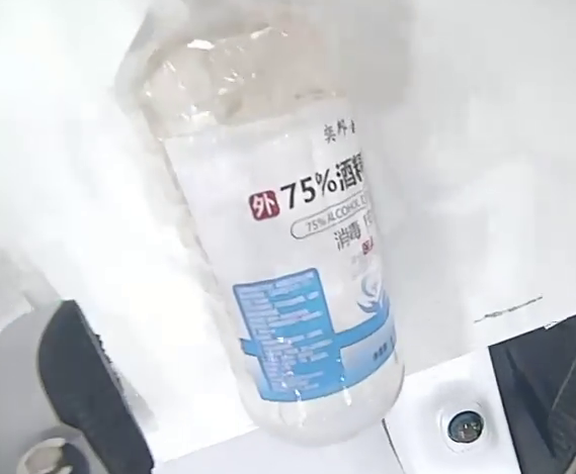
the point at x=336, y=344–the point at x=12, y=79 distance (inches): 5.6
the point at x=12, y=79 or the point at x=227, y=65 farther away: point at x=12, y=79
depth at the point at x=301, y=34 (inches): 5.4
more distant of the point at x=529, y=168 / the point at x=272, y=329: point at x=529, y=168
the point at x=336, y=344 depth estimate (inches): 6.1
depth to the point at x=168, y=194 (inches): 7.9
